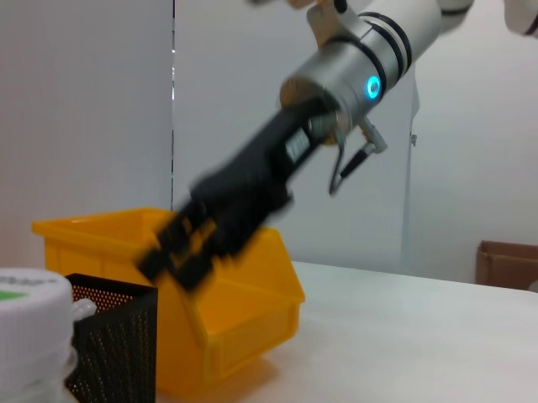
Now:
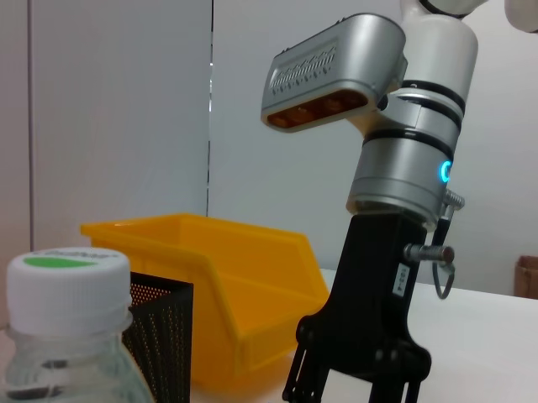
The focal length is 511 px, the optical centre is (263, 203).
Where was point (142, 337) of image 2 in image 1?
[100, 350]
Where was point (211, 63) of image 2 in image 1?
[173, 50]
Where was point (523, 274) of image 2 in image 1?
[484, 259]
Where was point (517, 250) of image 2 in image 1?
[479, 235]
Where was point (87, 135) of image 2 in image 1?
[38, 125]
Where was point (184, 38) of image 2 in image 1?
[143, 21]
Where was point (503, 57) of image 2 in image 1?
[464, 45]
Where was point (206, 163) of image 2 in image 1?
[169, 153]
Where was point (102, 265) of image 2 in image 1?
[35, 296]
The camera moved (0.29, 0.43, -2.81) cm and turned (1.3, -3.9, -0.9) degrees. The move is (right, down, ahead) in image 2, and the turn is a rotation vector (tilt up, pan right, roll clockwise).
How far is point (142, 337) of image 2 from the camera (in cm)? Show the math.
Same point in image 1: (100, 350)
Lens distortion: small
Without the rotation = (100, 350) rotated by (-1.3, 3.9, 0.9) degrees = (134, 357)
Parallax in y = 357 - 337 = 20 px
Pixels from centre = 357 - 203 = 154 px
Depth = (focal length · move down - pixels from centre · move ahead) / parallax = (511 · 0.43 - 154 · (-2.81)) / 20 = (219.73 - (-432.74)) / 20 = 652.47 / 20 = 32.6 cm
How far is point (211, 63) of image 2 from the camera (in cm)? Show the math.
Same point in image 1: (173, 50)
Lens distortion: small
Without the rotation = (173, 50) rotated by (-1.3, 3.9, 0.9) degrees = (211, 63)
Parallax in x = 211 - 211 = 0 px, too small to triangulate
Depth ≈ 90.3 cm
